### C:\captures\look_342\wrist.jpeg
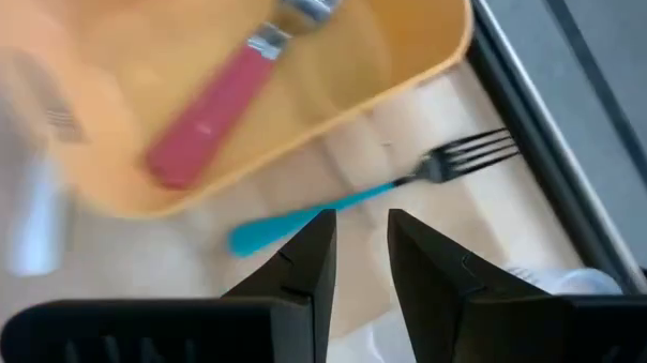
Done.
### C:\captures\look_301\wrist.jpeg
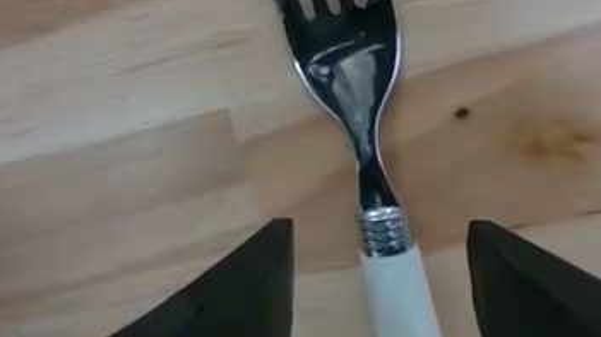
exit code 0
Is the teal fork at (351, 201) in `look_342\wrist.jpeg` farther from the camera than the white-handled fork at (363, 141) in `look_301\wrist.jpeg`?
Yes
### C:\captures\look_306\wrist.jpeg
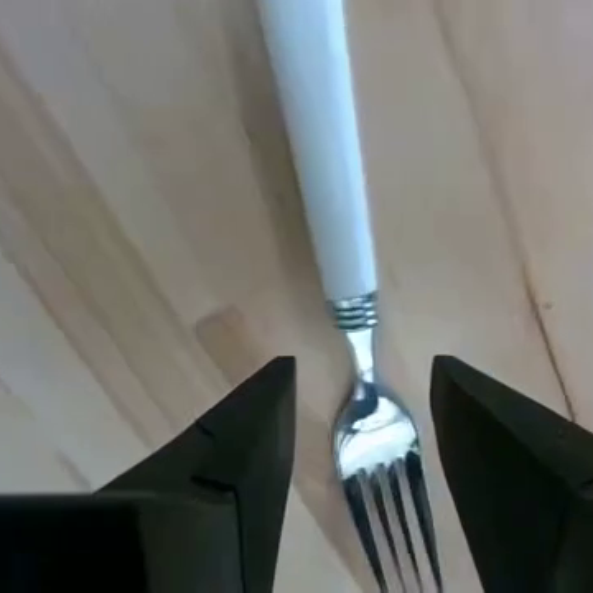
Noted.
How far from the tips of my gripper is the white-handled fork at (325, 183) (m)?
0.047
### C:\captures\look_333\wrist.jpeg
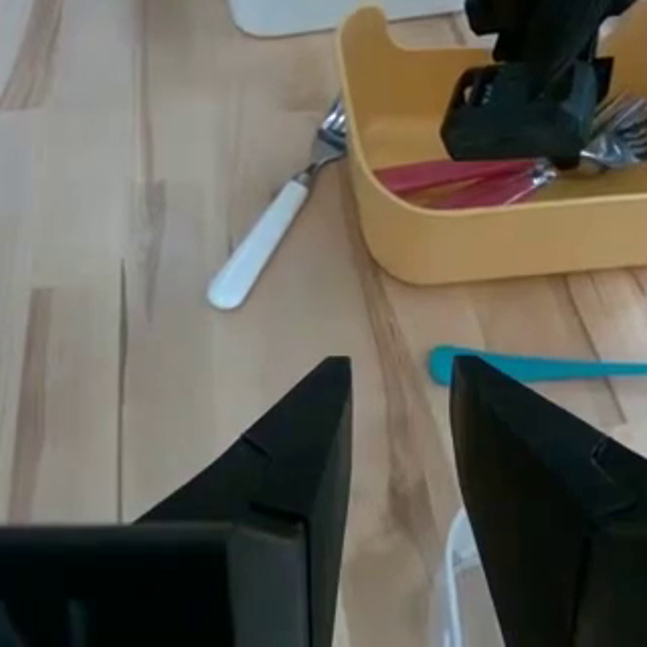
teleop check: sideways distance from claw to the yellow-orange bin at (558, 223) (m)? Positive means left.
-0.080
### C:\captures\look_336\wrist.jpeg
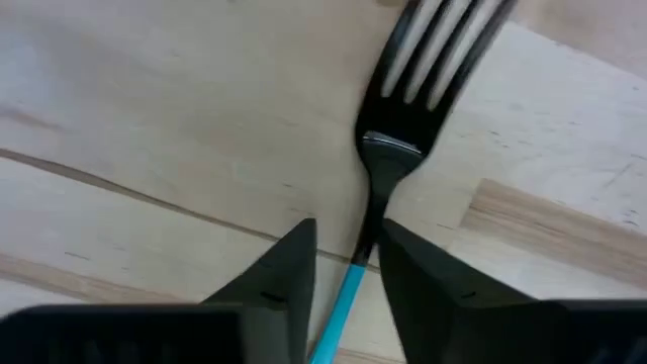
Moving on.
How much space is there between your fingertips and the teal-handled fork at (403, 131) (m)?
0.040
